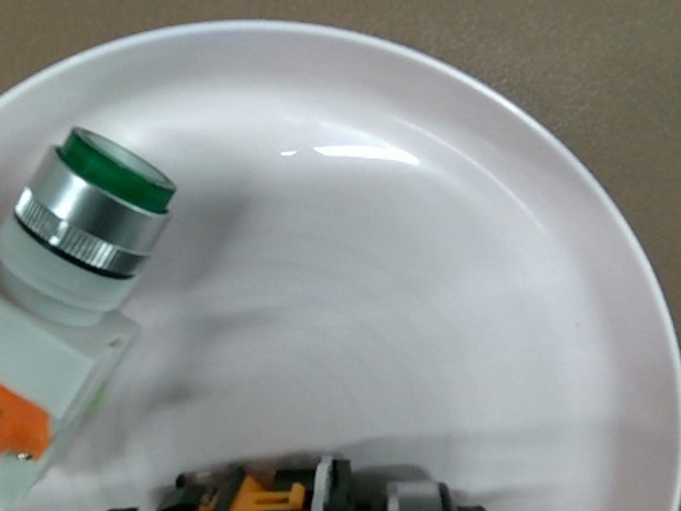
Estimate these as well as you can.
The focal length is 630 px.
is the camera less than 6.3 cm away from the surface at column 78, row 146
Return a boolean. False
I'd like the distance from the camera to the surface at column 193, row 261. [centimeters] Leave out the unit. 14.2
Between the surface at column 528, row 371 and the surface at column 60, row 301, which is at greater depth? surface at column 528, row 371
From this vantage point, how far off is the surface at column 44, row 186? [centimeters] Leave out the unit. 11.8
